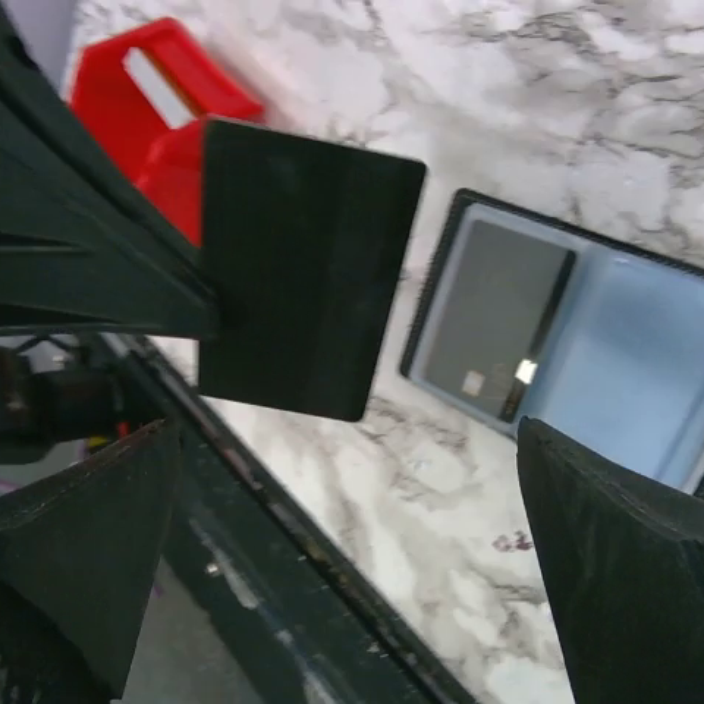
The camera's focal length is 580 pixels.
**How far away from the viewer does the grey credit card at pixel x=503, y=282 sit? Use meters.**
0.268 meters from the camera.

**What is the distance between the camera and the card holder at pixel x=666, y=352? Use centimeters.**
Its depth is about 22.9 centimeters.

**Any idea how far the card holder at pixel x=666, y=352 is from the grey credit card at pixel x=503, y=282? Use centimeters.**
Around 7.6 centimeters, point to point.

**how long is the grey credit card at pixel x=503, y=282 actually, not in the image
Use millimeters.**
I'd put the grey credit card at pixel x=503, y=282 at 85 millimeters.

